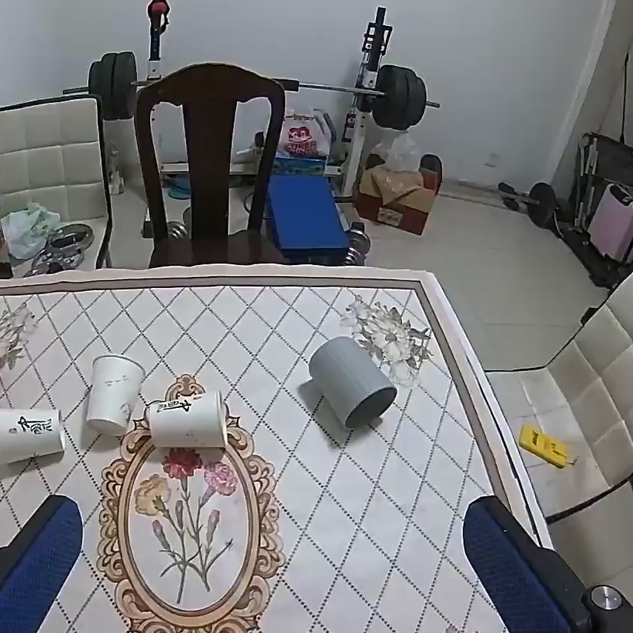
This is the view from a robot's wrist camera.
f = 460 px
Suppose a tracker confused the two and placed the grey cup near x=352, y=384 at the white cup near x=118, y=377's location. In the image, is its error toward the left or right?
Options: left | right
left
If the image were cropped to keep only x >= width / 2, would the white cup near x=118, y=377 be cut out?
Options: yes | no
yes
